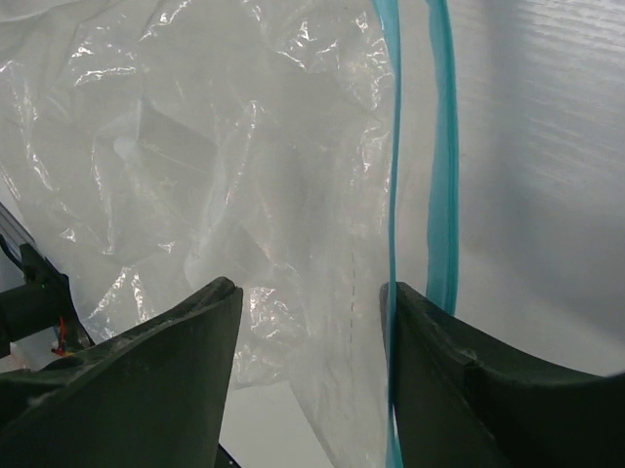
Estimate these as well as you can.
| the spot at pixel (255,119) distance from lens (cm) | 23.1 |
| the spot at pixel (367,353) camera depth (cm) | 22.5 |
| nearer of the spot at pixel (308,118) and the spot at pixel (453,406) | spot at pixel (453,406) |
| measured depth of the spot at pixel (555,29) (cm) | 13.3 |
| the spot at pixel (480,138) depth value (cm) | 15.7 |
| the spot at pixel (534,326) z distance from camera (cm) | 16.5 |
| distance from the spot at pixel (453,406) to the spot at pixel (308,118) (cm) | 16.2 |
